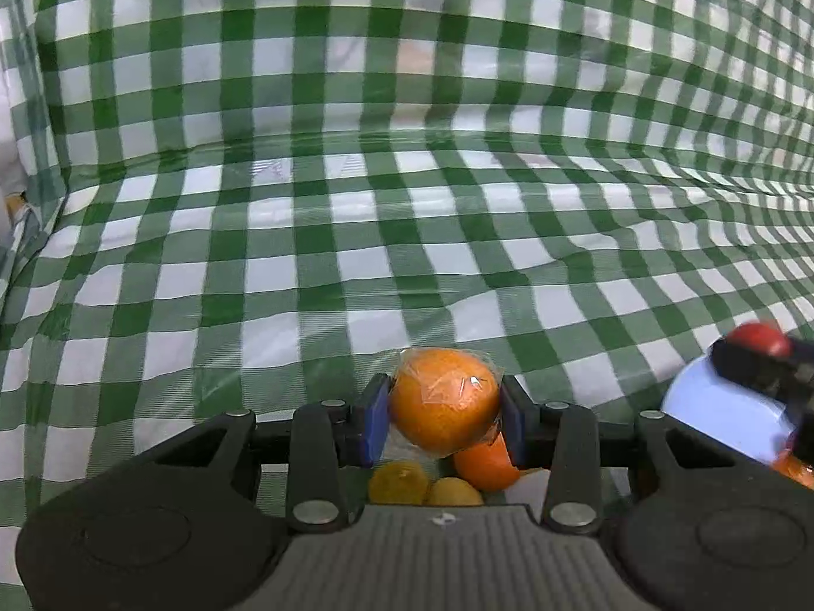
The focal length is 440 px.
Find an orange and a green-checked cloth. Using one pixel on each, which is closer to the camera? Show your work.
Orange: at (444, 397), depth ≈ 12.9 cm
Green-checked cloth: at (317, 132), depth ≈ 35.0 cm
Depths: 12.9 < 35.0
Answer: orange
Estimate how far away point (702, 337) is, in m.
0.29
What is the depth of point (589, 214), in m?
0.37
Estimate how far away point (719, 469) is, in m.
0.06
